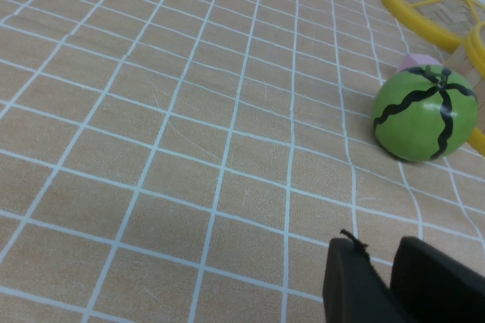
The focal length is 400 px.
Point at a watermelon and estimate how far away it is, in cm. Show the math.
Pixel: (425, 112)
Endpoints: (409, 67), (439, 157)
Span in the image = sqrt((439 - 409)**2 + (157 - 67)**2) = 95 px
True span ~ 7.2 cm
Depth = focal length * true span / span in the image = 400 * 7.2 / 95 = 30.3 cm
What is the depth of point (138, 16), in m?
0.376
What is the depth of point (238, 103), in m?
0.327
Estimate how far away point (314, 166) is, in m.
0.300
